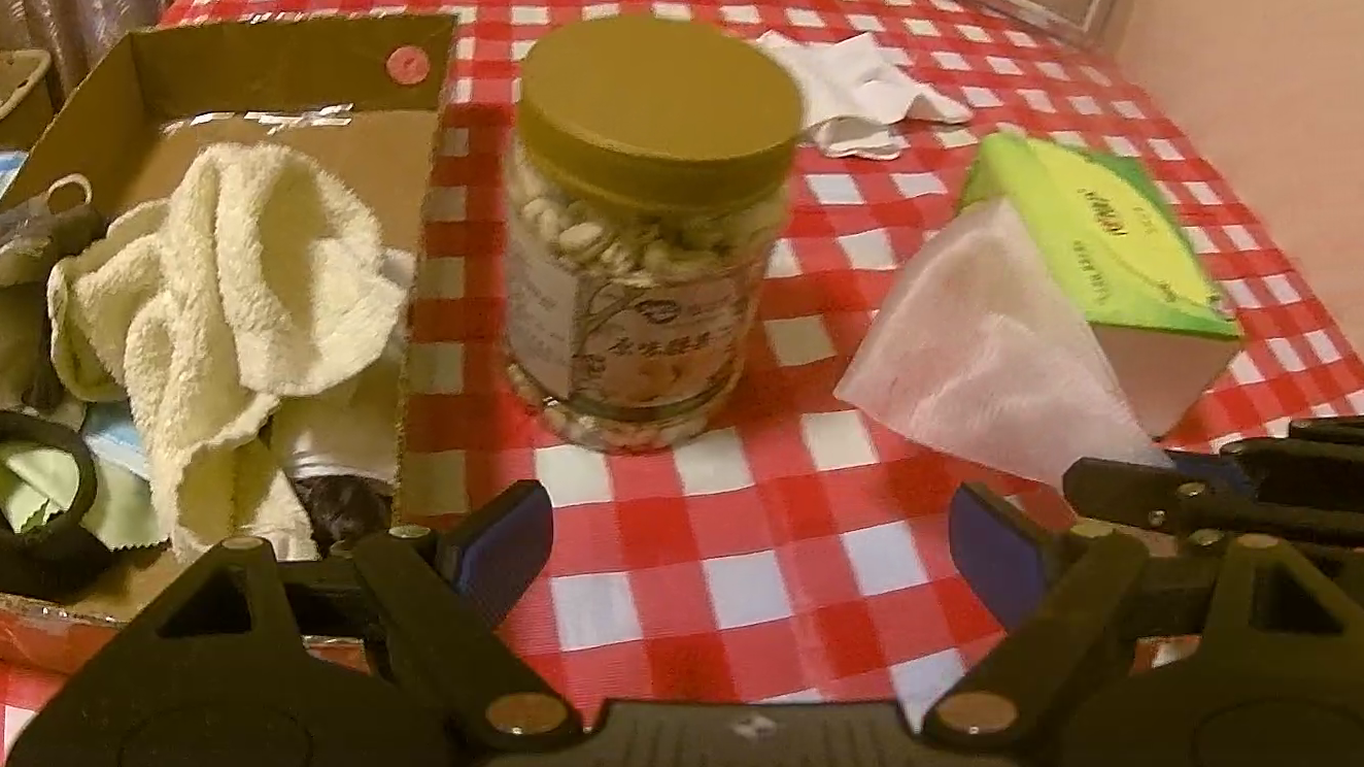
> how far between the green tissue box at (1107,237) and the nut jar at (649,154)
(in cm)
20 cm or so.
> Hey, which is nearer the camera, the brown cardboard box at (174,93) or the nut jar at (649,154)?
Pretty sure it's the nut jar.
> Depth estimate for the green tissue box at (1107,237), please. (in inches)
It's about 12 in away.
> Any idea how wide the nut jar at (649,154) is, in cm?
8 cm or so.
